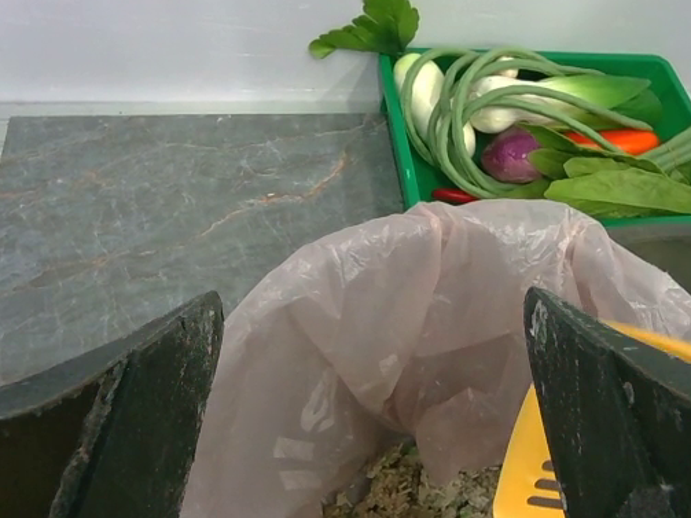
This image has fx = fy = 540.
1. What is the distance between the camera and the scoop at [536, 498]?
205 millimeters
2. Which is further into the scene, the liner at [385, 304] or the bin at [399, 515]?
The bin
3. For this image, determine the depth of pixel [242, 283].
505 millimeters
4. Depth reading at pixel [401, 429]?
405 millimeters
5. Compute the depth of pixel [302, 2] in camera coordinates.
525 millimeters
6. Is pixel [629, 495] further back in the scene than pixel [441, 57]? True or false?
False
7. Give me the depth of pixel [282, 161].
575 millimeters
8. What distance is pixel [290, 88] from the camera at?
614 millimeters
